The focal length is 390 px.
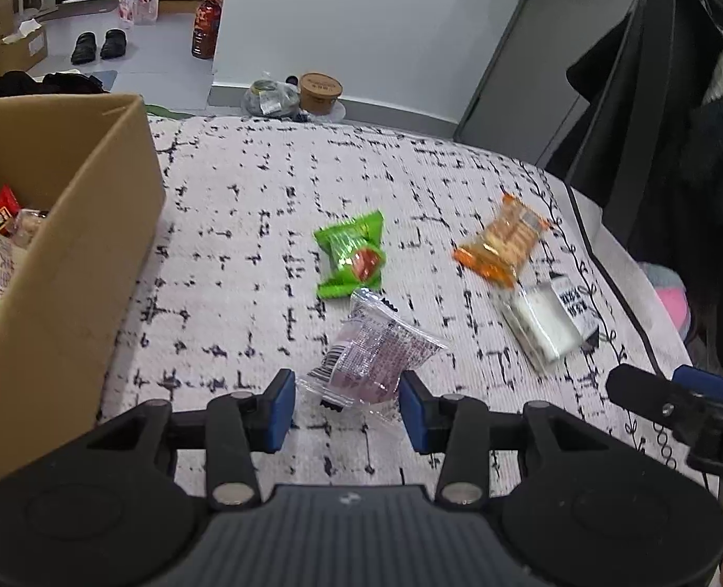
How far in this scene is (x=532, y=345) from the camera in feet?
0.76

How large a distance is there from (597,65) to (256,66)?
101.6cm

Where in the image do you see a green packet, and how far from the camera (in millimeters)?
(352, 255), 222 millimeters

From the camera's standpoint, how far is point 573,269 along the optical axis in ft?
0.97

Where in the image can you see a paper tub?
(321, 91)

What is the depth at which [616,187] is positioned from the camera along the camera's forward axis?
0.30 metres

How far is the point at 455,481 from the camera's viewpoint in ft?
0.21

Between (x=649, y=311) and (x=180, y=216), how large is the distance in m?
0.38

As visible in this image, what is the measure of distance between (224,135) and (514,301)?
263 millimetres

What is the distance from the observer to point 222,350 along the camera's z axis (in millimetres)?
197

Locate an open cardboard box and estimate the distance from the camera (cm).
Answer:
(83, 228), 12.5 cm

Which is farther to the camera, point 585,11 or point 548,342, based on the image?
point 585,11

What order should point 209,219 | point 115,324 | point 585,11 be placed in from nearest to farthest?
1. point 115,324
2. point 209,219
3. point 585,11

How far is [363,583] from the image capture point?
4.2cm

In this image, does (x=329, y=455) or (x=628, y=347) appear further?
(x=628, y=347)

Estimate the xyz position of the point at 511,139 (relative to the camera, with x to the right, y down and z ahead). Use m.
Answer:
(0.470, -0.473, 1.083)

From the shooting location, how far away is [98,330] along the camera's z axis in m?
0.14

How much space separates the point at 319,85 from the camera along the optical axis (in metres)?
1.04

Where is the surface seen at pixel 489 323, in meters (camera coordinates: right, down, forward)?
(0.083, 0.020, 0.246)

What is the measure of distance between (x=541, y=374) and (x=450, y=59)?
4.082ft
